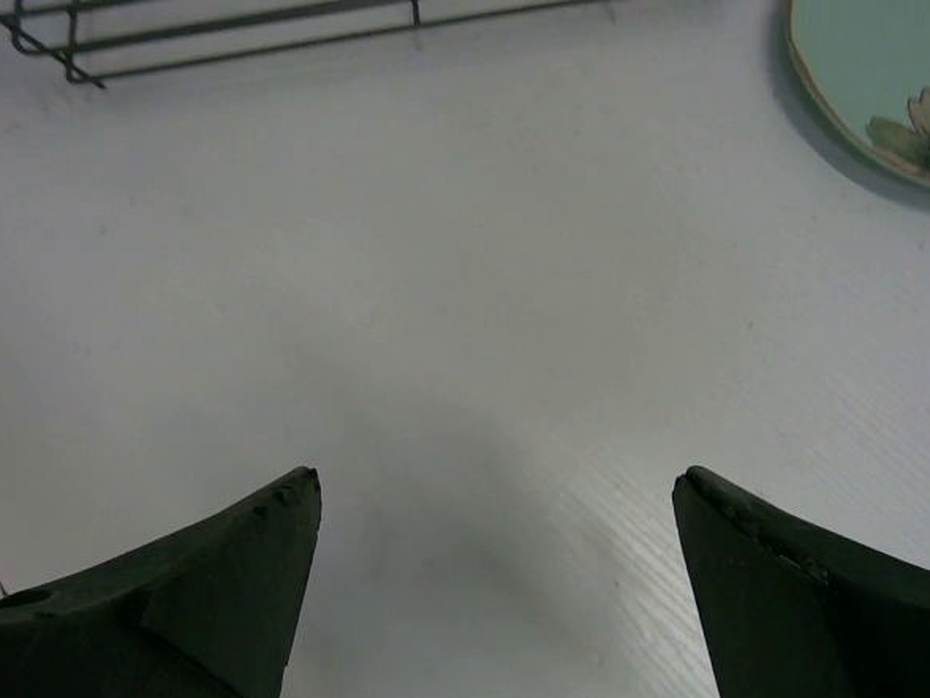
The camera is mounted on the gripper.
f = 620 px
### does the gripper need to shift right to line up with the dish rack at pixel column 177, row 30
No.

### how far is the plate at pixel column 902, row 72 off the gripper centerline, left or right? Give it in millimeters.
Right 204 millimeters.

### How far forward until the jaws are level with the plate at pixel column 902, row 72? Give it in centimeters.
23.9 centimeters.

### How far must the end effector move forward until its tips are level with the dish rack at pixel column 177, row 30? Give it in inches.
11.0 inches.

